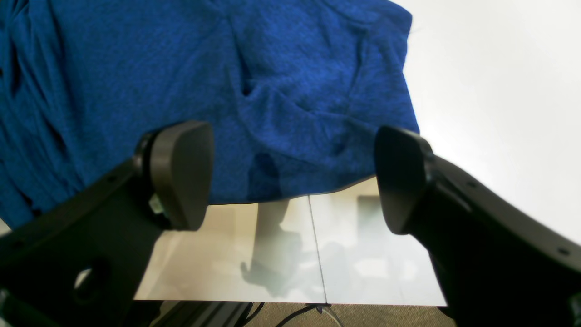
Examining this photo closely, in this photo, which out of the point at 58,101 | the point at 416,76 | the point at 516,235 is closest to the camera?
the point at 516,235

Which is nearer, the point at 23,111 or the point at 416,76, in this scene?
the point at 416,76

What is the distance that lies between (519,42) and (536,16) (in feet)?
0.049

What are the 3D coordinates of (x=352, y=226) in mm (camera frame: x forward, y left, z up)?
(172, -43, -43)

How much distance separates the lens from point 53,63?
0.699 feet

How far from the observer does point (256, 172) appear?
0.598 ft

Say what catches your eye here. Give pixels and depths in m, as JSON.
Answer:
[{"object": "t-shirt", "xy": [181, 68], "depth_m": 0.187}]

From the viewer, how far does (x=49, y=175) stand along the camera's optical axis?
0.774 feet

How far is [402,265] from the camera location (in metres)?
0.165

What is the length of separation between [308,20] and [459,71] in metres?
0.096

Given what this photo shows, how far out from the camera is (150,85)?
0.197 m

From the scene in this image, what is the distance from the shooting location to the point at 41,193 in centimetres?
24.0

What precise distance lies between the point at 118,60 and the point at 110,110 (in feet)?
0.138

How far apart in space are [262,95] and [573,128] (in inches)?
7.06

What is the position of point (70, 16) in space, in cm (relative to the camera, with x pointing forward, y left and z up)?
(21.0, 18.9, 12.7)

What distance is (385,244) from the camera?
16.7 cm

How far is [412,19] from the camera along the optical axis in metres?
0.146

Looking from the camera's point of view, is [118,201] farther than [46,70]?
No
